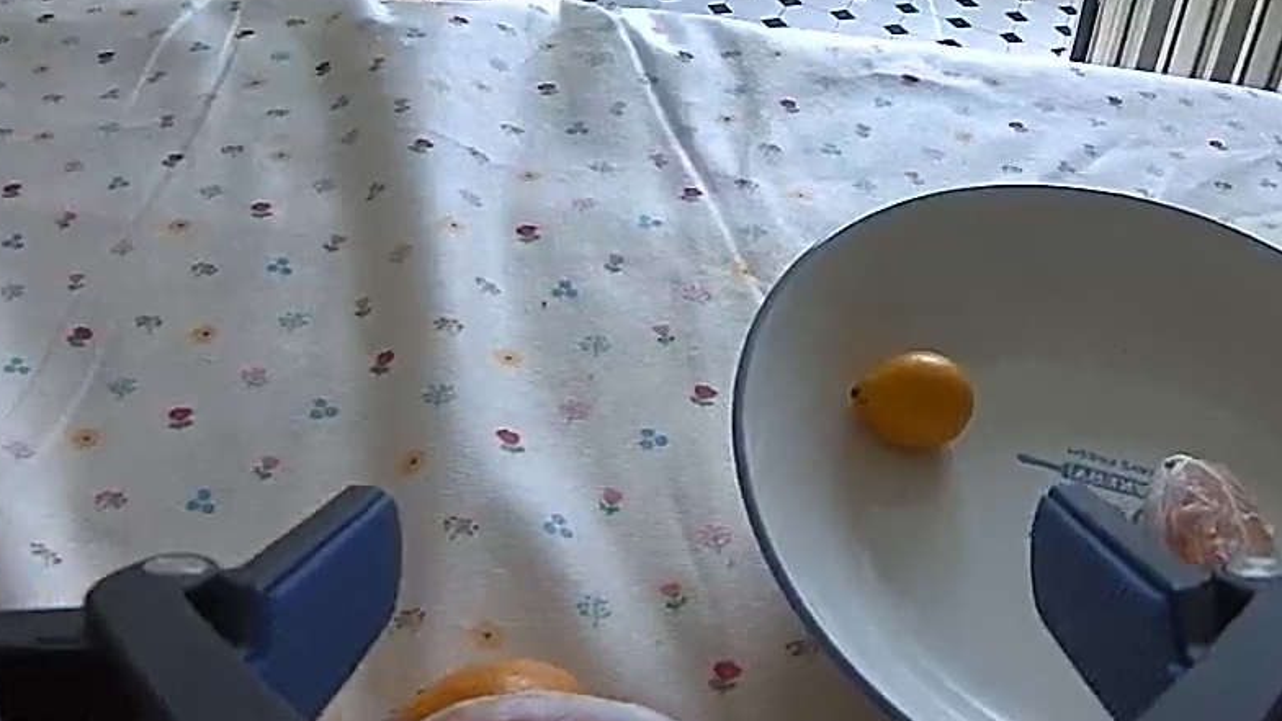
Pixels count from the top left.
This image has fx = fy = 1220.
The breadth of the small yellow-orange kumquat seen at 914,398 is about 2.7 cm.
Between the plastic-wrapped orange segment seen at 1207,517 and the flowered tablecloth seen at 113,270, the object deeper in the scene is the flowered tablecloth.
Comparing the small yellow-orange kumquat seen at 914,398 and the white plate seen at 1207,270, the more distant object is the white plate.
